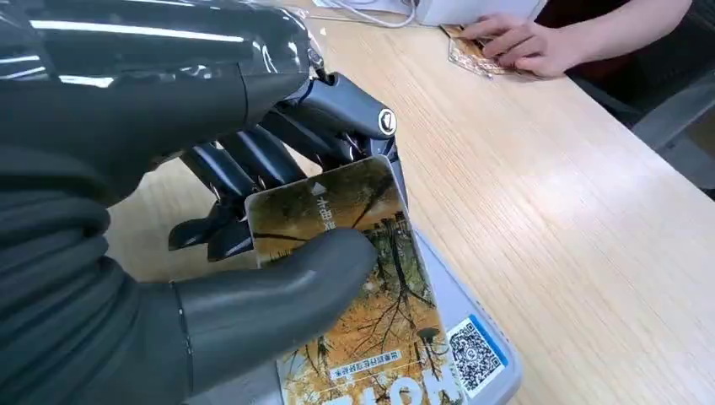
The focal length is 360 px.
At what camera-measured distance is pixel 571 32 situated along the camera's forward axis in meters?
0.43

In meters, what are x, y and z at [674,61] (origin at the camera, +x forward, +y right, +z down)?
(0.634, 0.552, -0.255)

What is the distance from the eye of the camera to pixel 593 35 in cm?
44.2

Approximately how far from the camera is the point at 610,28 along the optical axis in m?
0.45

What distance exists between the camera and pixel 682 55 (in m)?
0.62

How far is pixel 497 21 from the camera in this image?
1.400ft

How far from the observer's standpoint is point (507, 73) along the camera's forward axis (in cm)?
42.0

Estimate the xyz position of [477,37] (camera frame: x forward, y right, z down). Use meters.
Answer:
(0.437, 0.139, -0.203)

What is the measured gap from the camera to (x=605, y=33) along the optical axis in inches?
17.62

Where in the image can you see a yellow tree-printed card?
(362, 295)

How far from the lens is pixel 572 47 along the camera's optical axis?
43.2 cm
